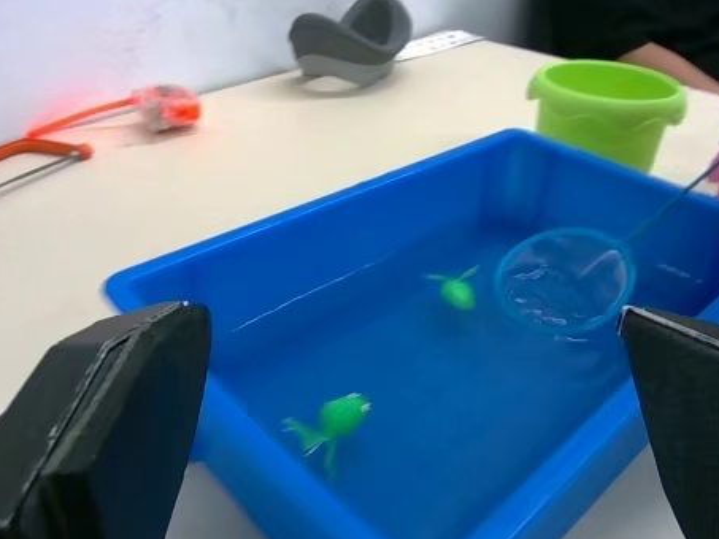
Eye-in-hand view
What's the distance from my viewpoint to pixel 81,412 in centimetres? 6.4cm
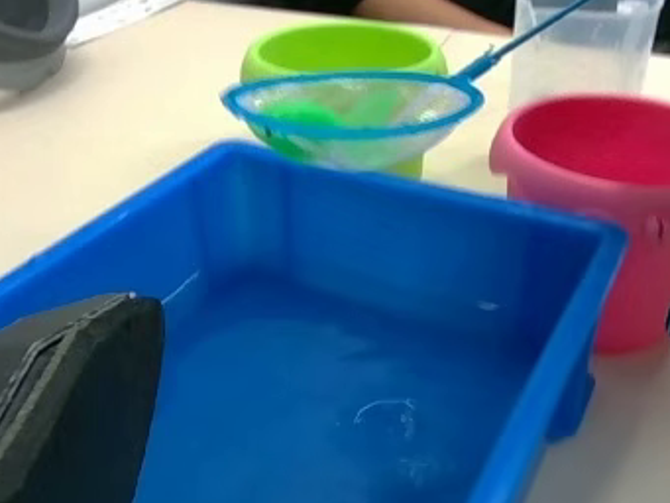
What's the distance from my viewpoint to pixel 197,315 in centimetres? 37.6cm
